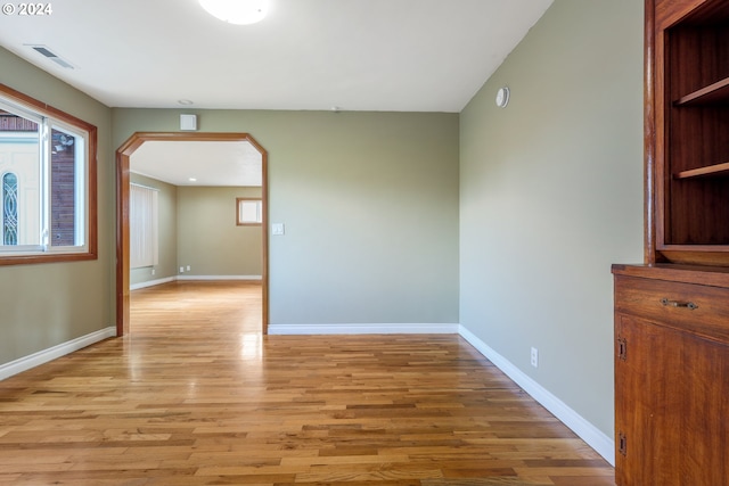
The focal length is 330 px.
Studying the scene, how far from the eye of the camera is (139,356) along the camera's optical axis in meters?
2.89

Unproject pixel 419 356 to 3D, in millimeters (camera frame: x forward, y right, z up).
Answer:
(2881, 475, -980)

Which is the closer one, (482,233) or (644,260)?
(644,260)

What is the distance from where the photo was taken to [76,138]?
3146 millimetres

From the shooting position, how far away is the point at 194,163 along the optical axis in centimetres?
588

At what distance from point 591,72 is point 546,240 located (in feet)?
2.93

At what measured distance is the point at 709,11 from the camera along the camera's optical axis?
108 centimetres

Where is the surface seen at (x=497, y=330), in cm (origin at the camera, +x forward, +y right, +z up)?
(268, 106, -70)

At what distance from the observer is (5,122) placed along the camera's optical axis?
99.6 inches

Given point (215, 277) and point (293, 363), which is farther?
point (215, 277)

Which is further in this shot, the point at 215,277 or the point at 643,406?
the point at 215,277

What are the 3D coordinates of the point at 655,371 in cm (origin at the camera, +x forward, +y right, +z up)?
(106, 92, -41)

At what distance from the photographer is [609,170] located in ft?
4.92

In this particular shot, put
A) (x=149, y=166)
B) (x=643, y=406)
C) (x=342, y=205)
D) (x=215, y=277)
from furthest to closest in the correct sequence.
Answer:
(x=215, y=277) > (x=149, y=166) > (x=342, y=205) > (x=643, y=406)

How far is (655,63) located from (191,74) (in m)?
2.98

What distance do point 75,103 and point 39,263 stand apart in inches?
58.2

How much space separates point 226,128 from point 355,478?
132 inches

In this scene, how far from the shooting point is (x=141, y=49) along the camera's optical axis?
2373 millimetres

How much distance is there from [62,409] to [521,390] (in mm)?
2844

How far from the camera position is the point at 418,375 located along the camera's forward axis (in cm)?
249

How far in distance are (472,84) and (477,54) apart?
51cm

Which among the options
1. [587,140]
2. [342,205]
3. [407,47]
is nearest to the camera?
[587,140]

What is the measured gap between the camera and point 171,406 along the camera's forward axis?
2020 millimetres
